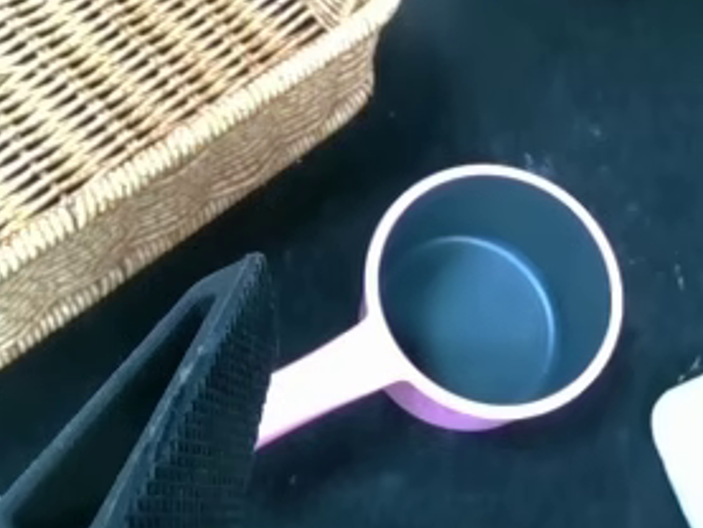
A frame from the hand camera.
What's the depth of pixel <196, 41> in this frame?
13.2 in.
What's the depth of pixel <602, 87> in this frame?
14.0 in.
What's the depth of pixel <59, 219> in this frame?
9.6 in.
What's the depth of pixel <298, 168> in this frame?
12.9 in.
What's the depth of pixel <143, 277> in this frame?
12.1 in.
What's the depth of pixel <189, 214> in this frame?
11.7 in.
